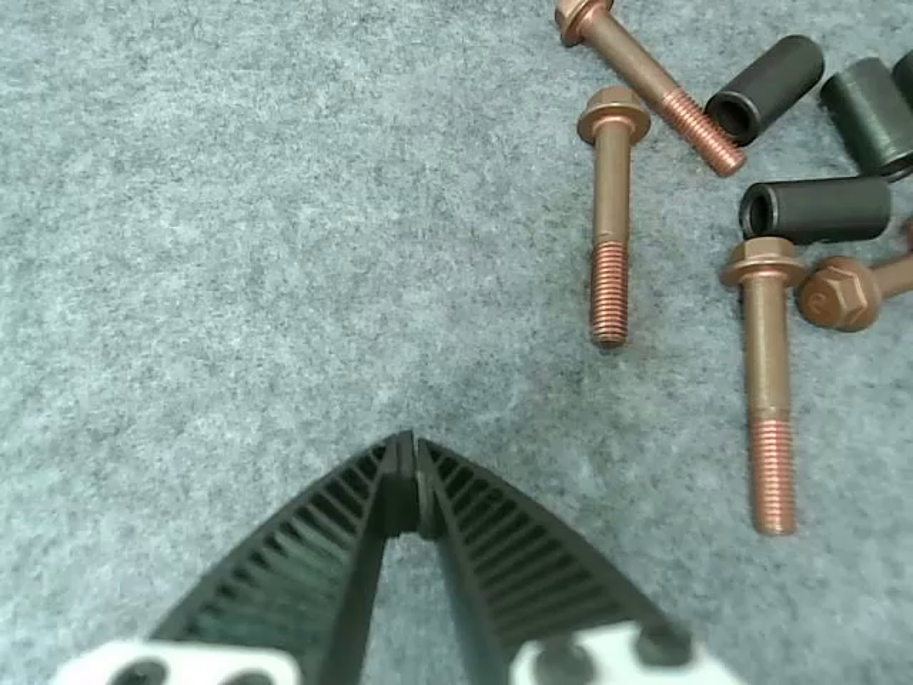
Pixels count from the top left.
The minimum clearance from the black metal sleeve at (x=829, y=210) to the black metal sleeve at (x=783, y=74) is 0.7 inches.
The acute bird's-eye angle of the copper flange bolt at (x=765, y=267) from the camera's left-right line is 90 deg.
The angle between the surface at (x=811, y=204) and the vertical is 79 deg.
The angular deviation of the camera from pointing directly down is 21 deg.
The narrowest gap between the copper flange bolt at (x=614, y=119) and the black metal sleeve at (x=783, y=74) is 0.8 inches.
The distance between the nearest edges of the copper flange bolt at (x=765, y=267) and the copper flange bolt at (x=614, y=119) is 1.0 inches.
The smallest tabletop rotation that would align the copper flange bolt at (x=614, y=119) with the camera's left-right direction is 90 deg.
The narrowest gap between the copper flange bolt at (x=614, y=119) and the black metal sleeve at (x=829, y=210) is 1.2 inches.
